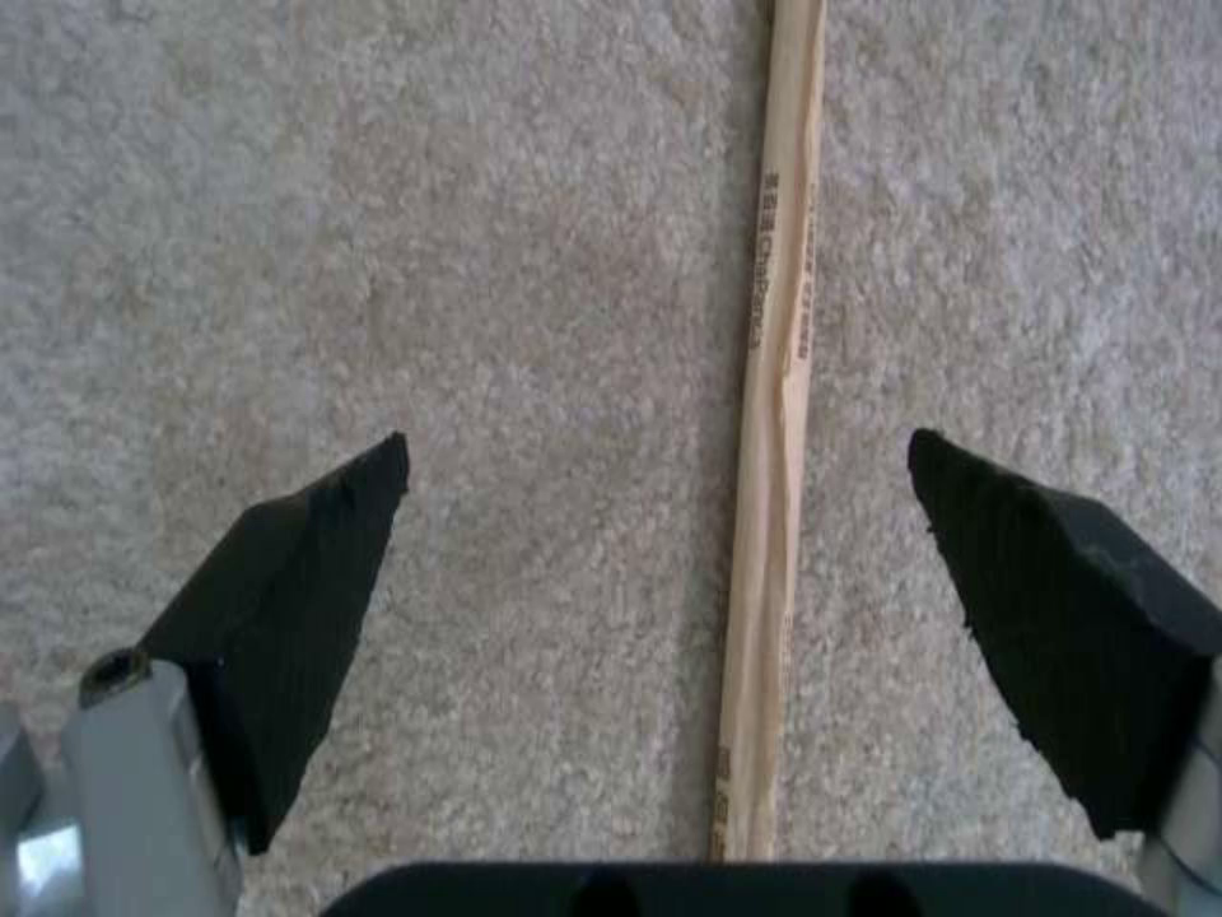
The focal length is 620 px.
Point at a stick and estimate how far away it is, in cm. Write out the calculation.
Location: (783, 291)
Edge pixels: (742, 428), (803, 432)
Size in the image = sqrt((803 - 742)^2 + (432 - 428)^2) = 61 px
Actual size: about 1.5 cm
Depth = focal length * actual size / size in the image = 620 * 1.5 / 61 = 15.2 cm
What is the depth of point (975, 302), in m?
0.173
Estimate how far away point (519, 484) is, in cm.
14.3
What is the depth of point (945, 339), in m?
0.170
